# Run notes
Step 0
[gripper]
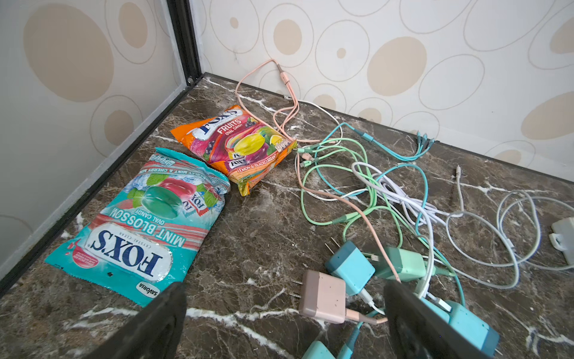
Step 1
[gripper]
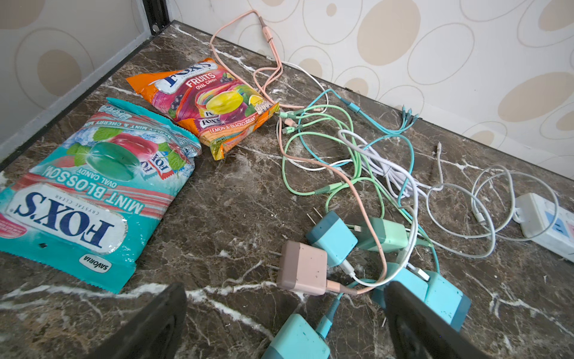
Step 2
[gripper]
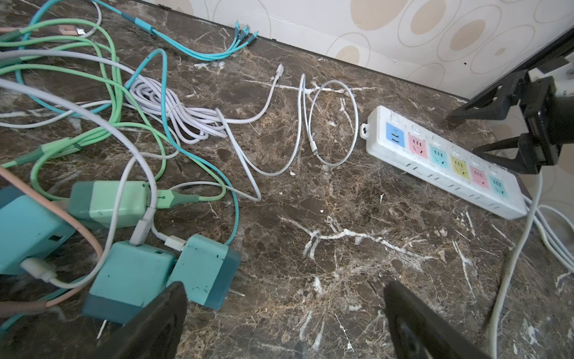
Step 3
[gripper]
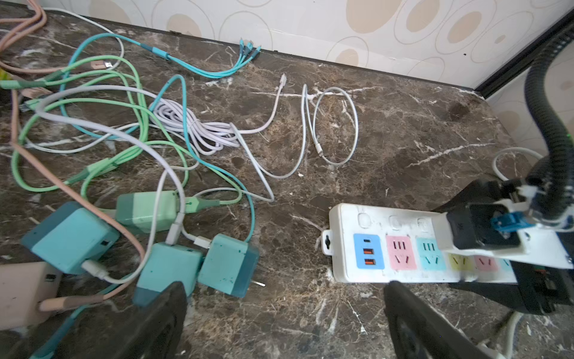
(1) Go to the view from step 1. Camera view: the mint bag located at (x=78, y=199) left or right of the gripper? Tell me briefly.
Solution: From what I can see, left.
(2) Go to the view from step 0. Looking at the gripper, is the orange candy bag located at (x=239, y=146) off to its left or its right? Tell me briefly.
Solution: The answer is left.
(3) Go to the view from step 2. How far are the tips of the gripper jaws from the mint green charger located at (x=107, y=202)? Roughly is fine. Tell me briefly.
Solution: Looks like 0.14 m.
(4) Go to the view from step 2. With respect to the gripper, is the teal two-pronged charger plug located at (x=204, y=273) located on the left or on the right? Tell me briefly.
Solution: Left, that's it.
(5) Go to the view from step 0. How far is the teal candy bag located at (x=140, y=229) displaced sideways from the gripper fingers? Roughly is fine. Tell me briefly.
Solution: Maybe 0.16 m left.
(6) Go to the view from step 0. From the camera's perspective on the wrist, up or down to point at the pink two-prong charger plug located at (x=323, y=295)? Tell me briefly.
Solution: Should be down.
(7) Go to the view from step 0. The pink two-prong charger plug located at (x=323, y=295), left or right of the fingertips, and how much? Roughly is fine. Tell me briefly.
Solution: Close to 0.04 m right.
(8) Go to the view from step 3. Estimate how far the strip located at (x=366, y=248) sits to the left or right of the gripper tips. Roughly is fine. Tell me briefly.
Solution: Probably 0.09 m right.
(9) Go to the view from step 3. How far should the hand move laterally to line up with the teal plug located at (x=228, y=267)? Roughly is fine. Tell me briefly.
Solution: 0.05 m left.
